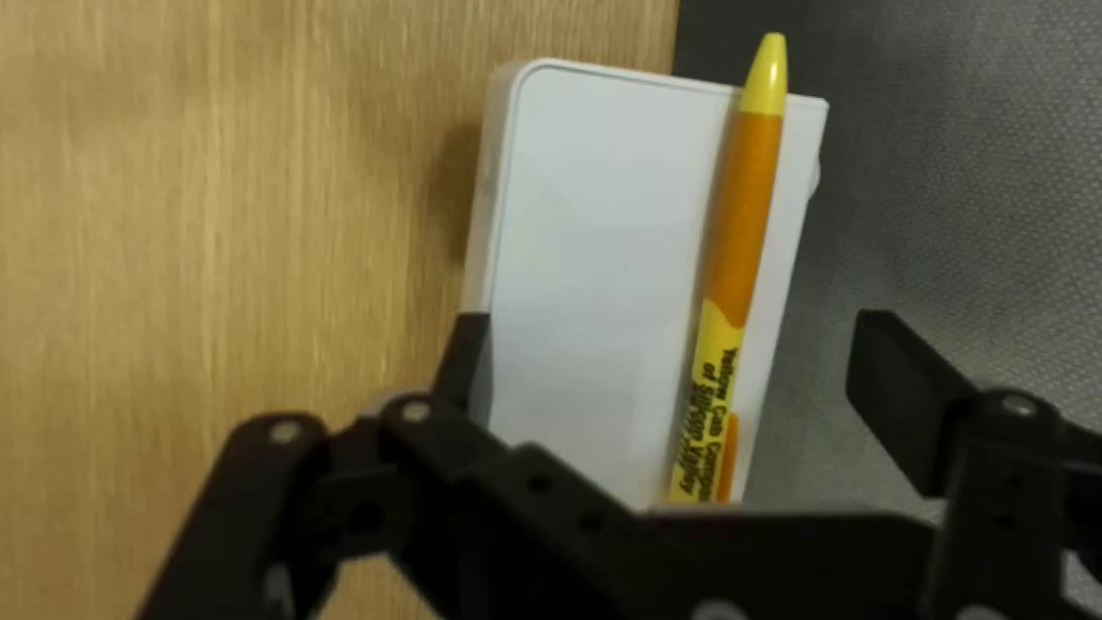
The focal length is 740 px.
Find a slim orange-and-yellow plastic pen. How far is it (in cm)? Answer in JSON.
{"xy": [743, 221], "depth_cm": 15.1}
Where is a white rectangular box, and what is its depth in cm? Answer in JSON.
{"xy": [600, 207], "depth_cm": 15.0}
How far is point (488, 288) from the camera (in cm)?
14.9
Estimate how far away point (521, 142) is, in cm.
14.4
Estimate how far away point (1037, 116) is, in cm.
20.9
